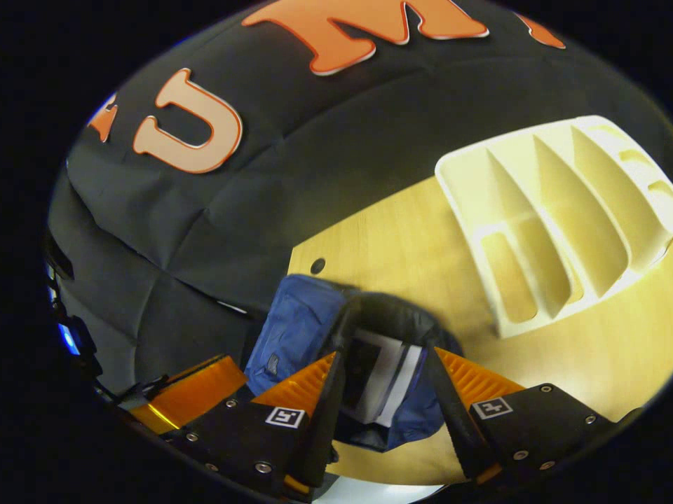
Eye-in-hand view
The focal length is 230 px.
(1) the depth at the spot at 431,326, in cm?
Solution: It's 26.9 centimetres away.
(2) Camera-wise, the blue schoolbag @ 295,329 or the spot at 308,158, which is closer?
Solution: It's the blue schoolbag @ 295,329.
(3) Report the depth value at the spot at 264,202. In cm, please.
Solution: It's roughly 56.1 centimetres from the lens.
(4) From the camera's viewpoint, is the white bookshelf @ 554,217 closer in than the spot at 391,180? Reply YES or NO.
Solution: YES
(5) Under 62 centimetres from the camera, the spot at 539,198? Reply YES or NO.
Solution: YES
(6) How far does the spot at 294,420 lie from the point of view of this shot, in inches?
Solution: Roughly 2.5 inches.
